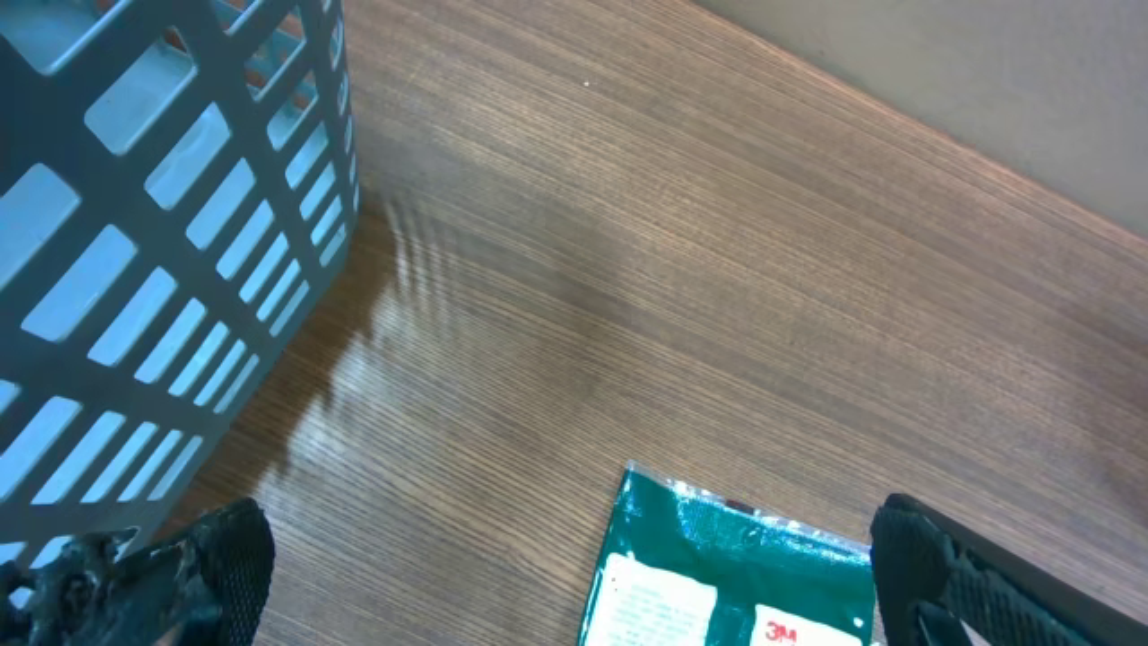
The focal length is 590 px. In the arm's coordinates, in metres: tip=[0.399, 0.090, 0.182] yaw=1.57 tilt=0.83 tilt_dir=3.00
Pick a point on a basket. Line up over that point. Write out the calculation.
Basket: at (182, 189)
Where the gripper would land: (510, 541)
Error right in the picture ≈ -0.094 m
Error up in the picture ≈ 0.080 m
Picture right, in the arm's axes = (cos(yaw), sin(yaw)) = (cos(1.57), sin(1.57)) = (0.001, 1.000)
Picture up, in the arm's axes = (-sin(yaw), cos(yaw)) = (-1.000, 0.001)
Move = error right × picture right + error up × picture up = -0.094 × (0.001, 1.000) + 0.080 × (-1.000, 0.001) = (-0.080, -0.094) m
Target = tip + move = (0.399, 0.090) + (-0.080, -0.094) = (0.319, -0.004) m
Length of the move = √((-0.080)² + (-0.094)²) = 0.123 m
Lined up before the move (within 0.02 m)? 0.123 ≥ 0.02, so no
